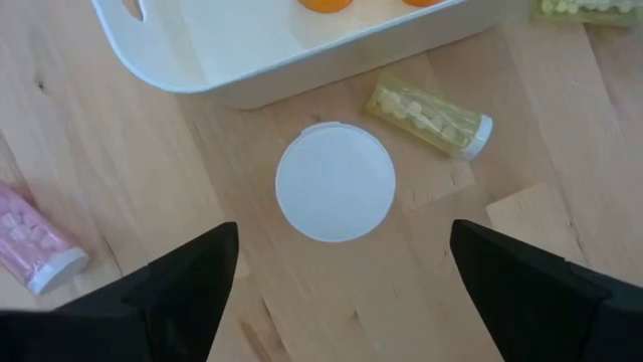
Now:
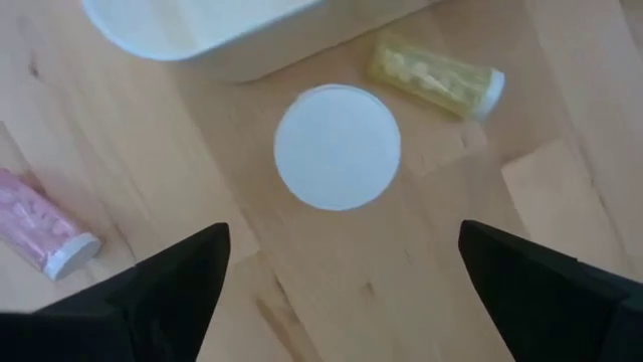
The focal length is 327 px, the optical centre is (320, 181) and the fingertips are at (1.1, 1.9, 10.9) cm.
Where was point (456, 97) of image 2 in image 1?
[447, 137]
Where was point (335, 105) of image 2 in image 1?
[335, 141]
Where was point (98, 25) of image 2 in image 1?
[120, 56]
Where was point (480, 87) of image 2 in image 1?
[470, 130]
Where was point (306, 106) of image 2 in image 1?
[309, 142]
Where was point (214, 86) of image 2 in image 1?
[218, 112]
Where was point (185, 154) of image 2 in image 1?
[182, 174]
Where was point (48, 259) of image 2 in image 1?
[35, 273]
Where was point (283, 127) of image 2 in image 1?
[285, 160]
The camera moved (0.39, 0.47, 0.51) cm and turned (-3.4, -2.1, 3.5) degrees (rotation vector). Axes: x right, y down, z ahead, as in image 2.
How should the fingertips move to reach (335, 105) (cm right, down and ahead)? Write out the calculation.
Same point in image 1: (335, 141)
Lens distortion: small
Without the rotation = (335, 141) rotated by (3.4, 2.1, -3.5) degrees = (344, 120)
Shift in y = 120 - 105 = 15 px
Pixels from centre = 120 - 181 = -61 px
Depth = (focal length * move down - pixels from centre * move ahead) / shift = (327 * 0.47 - (-61) * 0.51) / 15 = (153.69 - (-31.11)) / 15 = 184.8 / 15 = 12.3 cm
Right of the camera = (x - centre x) * depth / focal length = (335 - 320) * 12.3 / 327 = 0.6 cm
Down from the camera = (y - centre y) * depth / focal length = (105 - 181) * 12.3 / 327 = -2.9 cm
Offset = (right, down, depth) - fingertips = (0.6, -2.9, 12.3) - (1.1, 1.9, 10.9) = (-0.5, -4.8, 1.4) cm
Between the fingers? no
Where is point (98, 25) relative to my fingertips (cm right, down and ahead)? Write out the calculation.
Same point in image 1: (120, 56)
Lens distortion: small
Without the rotation = (120, 56) rotated by (3.4, 2.1, -3.5) degrees = (124, 49)
Shift in x = 124 - 98 = 26 px
Pixels from centre = 124 - 320 = -196 px
Depth = (focal length * move right - pixels from centre * move ahead) / shift = (327 * 0.39 - (-196) * 0.51) / 26 = (127.53 - (-99.96)) / 26 = 227.49 / 26 = 8.7 cm
Right of the camera = (x - centre x) * depth / focal length = (98 - 320) * 8.7 / 327 = -5.9 cm
Down from the camera = (y - centre y) * depth / focal length = (25 - 181) * 8.7 / 327 = -4.2 cm
Offset = (right, down, depth) - fingertips = (-5.9, -4.2, 8.7) - (1.1, 1.9, 10.9) = (-7.0, -6.1, -2.2) cm
Between the fingers? no
